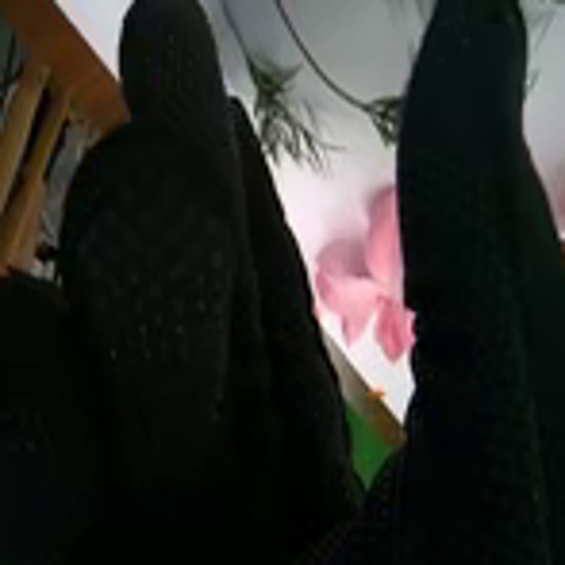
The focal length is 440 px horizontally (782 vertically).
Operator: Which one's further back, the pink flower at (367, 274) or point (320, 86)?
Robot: pink flower at (367, 274)
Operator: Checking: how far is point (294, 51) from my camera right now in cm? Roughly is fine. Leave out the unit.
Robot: 15
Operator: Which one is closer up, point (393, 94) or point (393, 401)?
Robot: point (393, 94)
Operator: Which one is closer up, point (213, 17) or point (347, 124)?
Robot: point (213, 17)
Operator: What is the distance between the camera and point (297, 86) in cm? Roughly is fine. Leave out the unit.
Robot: 16
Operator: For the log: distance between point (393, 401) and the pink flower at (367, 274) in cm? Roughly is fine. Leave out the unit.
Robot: 15
